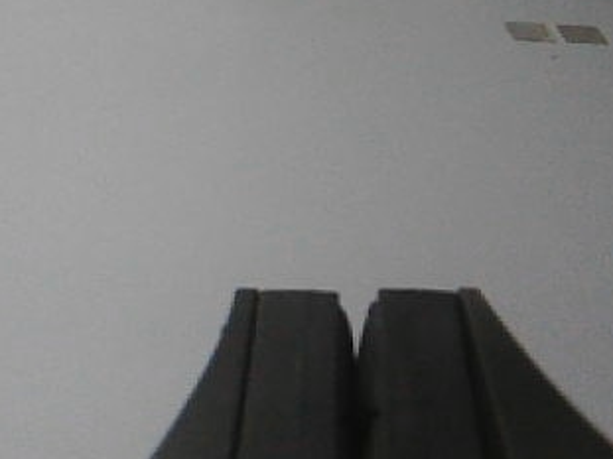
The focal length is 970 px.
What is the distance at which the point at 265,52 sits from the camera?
2.202 metres

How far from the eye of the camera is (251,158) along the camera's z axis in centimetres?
183.4

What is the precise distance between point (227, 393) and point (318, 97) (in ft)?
6.377

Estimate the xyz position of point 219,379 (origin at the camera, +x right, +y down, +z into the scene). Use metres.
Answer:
(-0.010, 0.017, 0.118)

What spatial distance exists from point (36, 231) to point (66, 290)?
160mm

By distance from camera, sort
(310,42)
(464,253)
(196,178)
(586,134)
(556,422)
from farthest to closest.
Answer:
(310,42)
(586,134)
(196,178)
(464,253)
(556,422)

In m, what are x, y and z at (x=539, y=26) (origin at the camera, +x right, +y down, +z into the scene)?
(0.590, -0.512, 2.410)

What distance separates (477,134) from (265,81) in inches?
18.57

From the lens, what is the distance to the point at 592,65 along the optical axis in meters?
2.248

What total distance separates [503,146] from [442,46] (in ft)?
1.500

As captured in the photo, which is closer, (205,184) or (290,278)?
(290,278)

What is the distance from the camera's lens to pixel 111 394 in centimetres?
135.2

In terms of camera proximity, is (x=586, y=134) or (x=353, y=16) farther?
(x=353, y=16)

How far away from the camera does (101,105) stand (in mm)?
1965

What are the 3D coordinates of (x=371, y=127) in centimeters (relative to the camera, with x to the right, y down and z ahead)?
(13.0, -20.5, 195.2)

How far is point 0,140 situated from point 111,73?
0.325m

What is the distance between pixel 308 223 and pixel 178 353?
14.45 inches

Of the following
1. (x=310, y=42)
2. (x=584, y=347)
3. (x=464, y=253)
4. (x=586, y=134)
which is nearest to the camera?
(x=584, y=347)

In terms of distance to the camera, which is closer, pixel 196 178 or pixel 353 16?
pixel 196 178

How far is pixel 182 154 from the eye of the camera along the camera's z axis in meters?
1.833

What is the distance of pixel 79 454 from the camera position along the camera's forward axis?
126.9 centimetres

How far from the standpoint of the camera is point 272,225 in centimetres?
166.9

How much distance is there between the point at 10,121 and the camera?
1.898m
